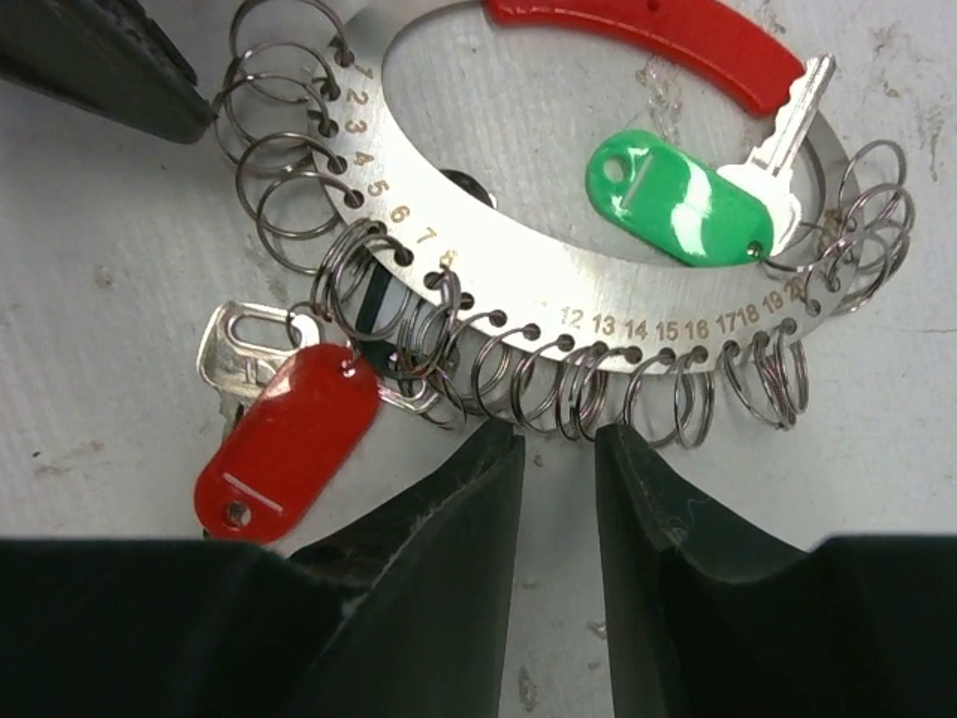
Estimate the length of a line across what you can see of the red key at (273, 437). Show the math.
Actual size: about 2.3 cm
Edges: (244, 414), (329, 480)
Apparent size = sqrt((329 - 244)^2 + (480 - 414)^2) = 108 px
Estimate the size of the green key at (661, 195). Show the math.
Actual size: about 4.8 cm
Edges: (593, 154), (761, 255)
Apparent size = sqrt((761 - 593)^2 + (255 - 154)^2) = 196 px
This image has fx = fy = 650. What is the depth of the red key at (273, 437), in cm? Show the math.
Depth = focal length * actual size / apparent size = 650 * 2.3 / 108 = 13.8 cm
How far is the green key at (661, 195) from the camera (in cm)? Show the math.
Depth = focal length * actual size / apparent size = 650 * 4.8 / 196 = 15.9 cm
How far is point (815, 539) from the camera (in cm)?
17.0
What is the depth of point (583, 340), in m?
0.15
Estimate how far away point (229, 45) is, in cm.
13.8
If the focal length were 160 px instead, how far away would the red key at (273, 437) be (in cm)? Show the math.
Depth = focal length * actual size / apparent size = 160 * 2.3 / 108 = 3.4 cm
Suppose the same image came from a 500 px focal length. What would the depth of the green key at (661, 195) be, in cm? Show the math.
Depth = focal length * actual size / apparent size = 500 * 4.8 / 196 = 12.2 cm
